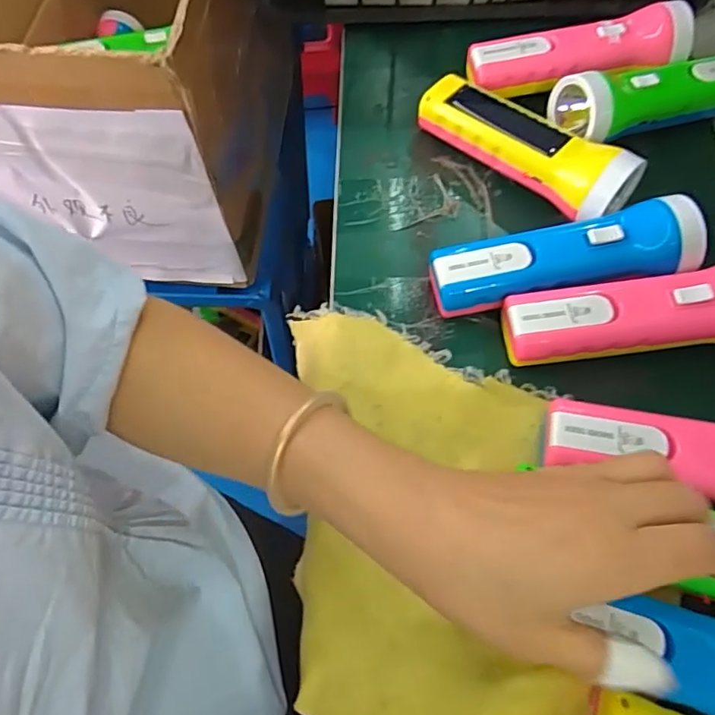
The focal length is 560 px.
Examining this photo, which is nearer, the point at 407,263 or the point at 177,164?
the point at 407,263

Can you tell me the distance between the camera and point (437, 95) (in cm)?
41.7

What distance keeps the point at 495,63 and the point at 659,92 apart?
0.391 ft

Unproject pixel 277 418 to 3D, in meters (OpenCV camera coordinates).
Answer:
(-0.037, 0.028, 0.257)

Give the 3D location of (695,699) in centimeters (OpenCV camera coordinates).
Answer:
(15.0, 15.2, 24.9)

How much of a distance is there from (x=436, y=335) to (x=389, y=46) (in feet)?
0.94

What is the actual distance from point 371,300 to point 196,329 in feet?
0.42

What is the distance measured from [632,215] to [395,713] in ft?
1.04

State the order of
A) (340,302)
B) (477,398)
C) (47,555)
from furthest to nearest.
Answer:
1. (340,302)
2. (477,398)
3. (47,555)

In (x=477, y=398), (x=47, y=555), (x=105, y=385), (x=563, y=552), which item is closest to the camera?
(x=563, y=552)

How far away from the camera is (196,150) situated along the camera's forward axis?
418 millimetres

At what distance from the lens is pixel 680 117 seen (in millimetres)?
418

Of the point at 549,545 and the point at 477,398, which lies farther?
the point at 477,398

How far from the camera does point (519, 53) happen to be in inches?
16.87

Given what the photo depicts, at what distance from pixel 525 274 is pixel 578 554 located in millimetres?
191

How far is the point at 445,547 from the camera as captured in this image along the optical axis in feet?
0.69

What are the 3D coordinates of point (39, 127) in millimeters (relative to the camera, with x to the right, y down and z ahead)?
(-235, -170, 413)

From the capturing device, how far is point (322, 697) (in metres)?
0.28

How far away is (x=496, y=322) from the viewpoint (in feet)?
1.21

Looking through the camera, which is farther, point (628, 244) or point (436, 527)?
point (628, 244)

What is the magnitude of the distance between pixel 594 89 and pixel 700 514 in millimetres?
310

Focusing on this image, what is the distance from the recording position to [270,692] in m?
0.36

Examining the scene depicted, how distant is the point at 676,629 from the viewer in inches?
10.18
